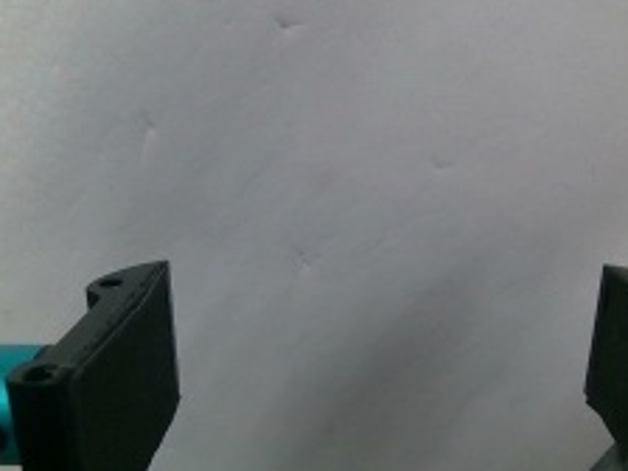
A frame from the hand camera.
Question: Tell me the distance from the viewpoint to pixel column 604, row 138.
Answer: 12.7 cm

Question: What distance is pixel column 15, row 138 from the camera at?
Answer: 13.6 cm

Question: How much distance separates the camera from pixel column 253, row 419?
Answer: 14.6 cm

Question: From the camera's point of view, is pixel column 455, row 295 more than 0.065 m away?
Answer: Yes

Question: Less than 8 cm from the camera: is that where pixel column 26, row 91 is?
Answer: No

